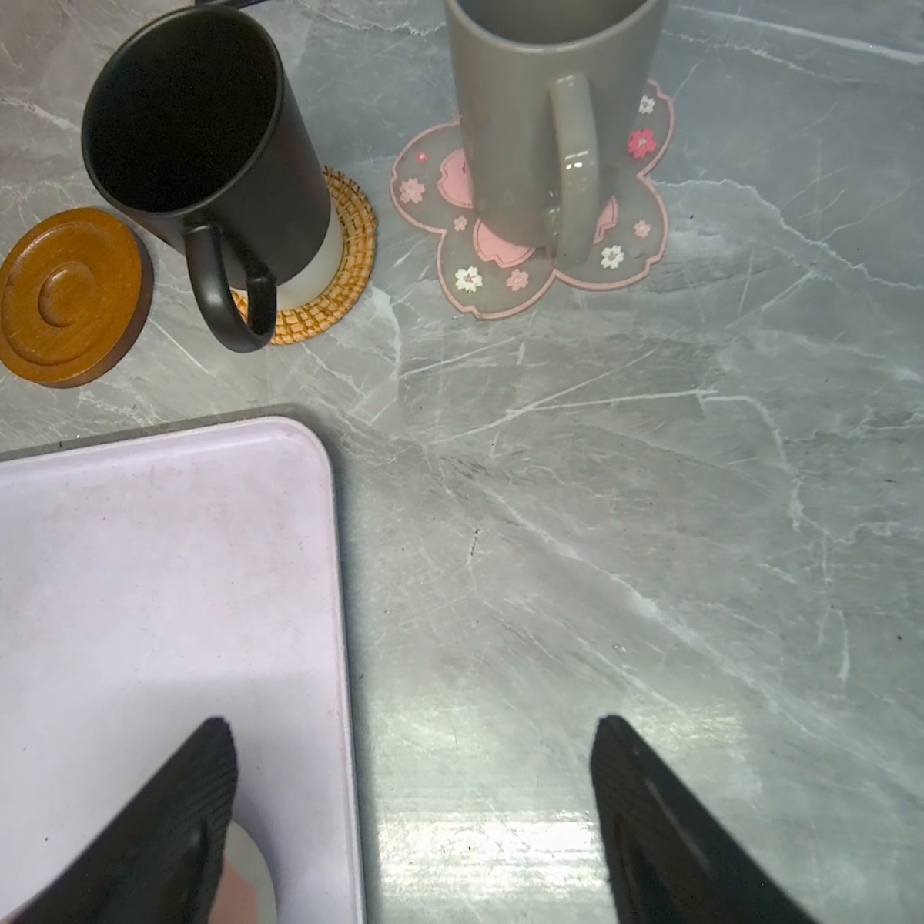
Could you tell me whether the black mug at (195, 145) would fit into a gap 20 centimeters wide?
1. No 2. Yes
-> 2.
